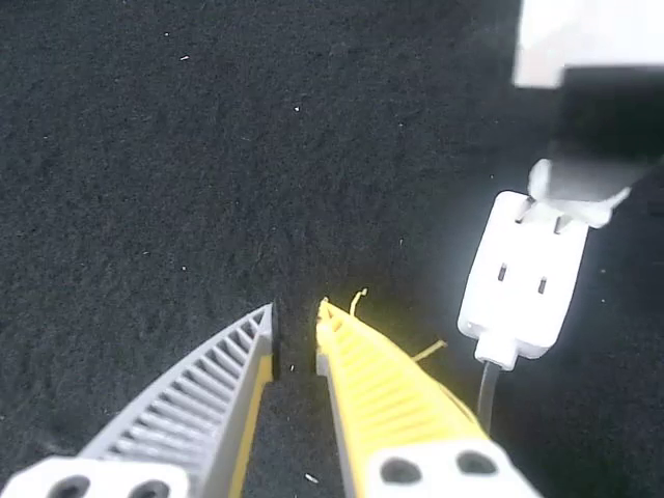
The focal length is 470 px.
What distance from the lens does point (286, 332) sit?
170mm

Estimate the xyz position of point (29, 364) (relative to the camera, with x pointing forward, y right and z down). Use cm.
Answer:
(17.5, -10.8, 4.5)

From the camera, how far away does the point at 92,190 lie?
0.670 feet

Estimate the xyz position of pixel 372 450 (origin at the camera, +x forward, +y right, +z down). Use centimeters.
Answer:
(8.1, 0.9, 3.6)

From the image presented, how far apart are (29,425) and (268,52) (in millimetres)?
185

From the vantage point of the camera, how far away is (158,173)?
0.204 meters

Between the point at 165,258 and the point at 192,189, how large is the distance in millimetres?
32

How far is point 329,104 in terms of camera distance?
0.692ft

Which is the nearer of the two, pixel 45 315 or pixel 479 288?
pixel 479 288

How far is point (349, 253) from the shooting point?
0.590 feet

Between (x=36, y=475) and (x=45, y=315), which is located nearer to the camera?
(x=36, y=475)

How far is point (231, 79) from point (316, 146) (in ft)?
0.190

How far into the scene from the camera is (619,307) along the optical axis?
0.161m

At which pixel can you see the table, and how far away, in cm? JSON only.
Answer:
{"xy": [156, 126], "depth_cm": 21.6}

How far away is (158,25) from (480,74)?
0.163 metres

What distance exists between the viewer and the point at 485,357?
150 millimetres

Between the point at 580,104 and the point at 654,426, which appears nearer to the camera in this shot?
the point at 580,104

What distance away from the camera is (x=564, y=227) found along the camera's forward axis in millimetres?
150
